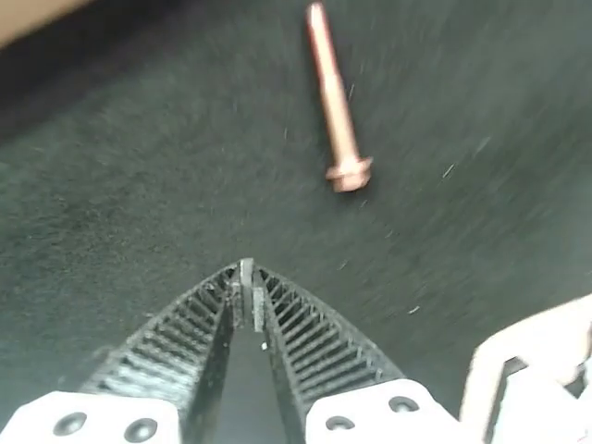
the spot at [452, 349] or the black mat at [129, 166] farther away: The spot at [452, 349].
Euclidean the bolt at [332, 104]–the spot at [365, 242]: 6.6 cm.
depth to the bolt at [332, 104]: 18.6 cm.
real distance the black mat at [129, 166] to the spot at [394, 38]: 12.8 cm.
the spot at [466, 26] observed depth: 18.5 cm.
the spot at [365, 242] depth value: 20.1 cm.
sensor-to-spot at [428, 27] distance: 18.4 cm.
